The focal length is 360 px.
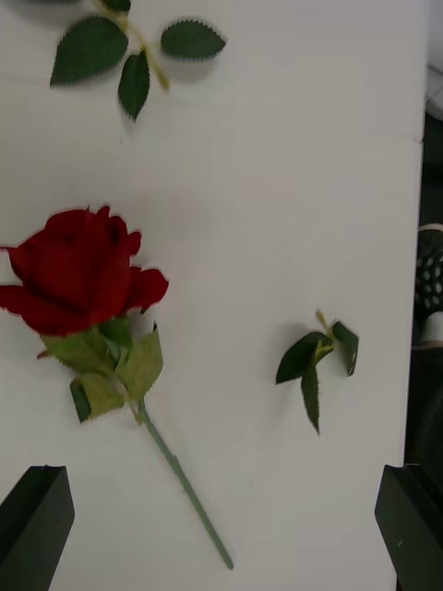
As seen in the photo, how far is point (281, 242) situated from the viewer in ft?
0.969

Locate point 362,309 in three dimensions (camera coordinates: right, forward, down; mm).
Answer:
(132, 328, 12)

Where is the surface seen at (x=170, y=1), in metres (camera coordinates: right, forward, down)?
(-0.032, 0.250, -0.206)

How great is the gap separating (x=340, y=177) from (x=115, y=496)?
312mm

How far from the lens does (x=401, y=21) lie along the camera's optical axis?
0.312 metres

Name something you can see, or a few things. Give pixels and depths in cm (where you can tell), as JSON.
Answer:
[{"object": "rose stem", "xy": [319, 360]}, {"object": "bloom", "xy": [78, 272], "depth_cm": 18.6}]

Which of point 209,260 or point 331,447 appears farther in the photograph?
point 331,447

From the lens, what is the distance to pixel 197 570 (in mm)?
300

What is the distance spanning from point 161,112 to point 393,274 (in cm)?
24.5

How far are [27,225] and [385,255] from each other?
0.963 feet

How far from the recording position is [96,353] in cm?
23.7

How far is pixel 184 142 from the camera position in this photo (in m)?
0.262

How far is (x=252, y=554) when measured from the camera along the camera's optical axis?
0.316 meters

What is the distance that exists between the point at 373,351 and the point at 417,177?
16.7 cm

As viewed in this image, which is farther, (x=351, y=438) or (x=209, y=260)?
(x=351, y=438)

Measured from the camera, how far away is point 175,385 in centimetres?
27.8

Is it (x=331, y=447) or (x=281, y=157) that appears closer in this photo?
(x=281, y=157)

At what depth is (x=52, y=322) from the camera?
18.8 centimetres
